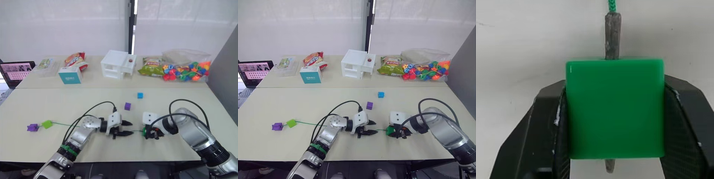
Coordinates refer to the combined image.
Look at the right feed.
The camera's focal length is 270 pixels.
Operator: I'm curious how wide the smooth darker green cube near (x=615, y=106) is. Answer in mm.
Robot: 27 mm.
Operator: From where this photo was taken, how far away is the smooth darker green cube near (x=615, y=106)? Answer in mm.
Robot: 80 mm.
